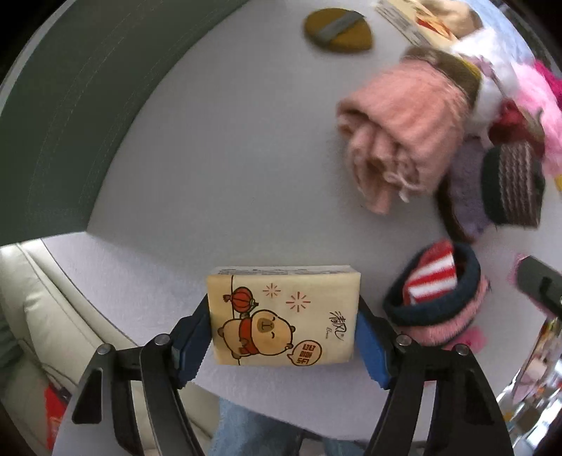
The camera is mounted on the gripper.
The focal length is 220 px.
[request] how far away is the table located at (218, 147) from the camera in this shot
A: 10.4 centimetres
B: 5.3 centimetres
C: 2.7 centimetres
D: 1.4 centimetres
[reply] A
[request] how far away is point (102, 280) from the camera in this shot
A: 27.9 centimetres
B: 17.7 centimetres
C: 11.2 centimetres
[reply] C
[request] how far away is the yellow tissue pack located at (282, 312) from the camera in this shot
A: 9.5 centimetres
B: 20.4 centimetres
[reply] A
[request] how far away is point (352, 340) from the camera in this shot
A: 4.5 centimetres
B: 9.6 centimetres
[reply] B
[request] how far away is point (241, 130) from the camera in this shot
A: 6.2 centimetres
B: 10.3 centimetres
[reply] B
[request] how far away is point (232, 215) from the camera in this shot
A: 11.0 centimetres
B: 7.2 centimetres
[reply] A
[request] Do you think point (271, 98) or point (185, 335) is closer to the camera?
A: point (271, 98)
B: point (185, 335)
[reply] B
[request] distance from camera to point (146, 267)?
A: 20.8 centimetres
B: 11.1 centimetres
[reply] B
